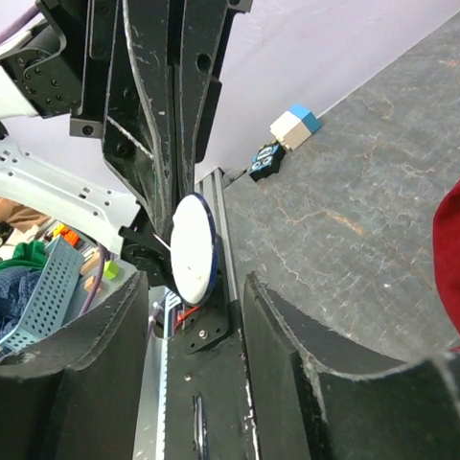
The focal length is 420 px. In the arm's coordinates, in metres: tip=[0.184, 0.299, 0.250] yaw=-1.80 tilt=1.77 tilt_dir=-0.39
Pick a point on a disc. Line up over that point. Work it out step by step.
Disc: at (195, 229)
Spot straight below the gripper: (196, 278)
Error right in the picture ≈ 0.006 m
Error up in the picture ≈ 0.016 m
Picture right, in the arm's axes = (cos(yaw), sin(yaw)) = (cos(-1.80), sin(-1.80)) = (-0.227, -0.974)
Picture up, in the arm's axes = (-sin(yaw), cos(yaw)) = (0.974, -0.227)
Move = error right × picture right + error up × picture up = 0.006 × (-0.227, -0.974) + 0.016 × (0.974, -0.227) = (0.014, -0.009) m
New position = tip + move = (0.184, 0.299) + (0.014, -0.009) = (0.198, 0.290) m
Length of the move = √(0.014² + (-0.009)²) = 0.017 m
Lined up already (within 0.02 m)? 0.017 < 0.02, so yes
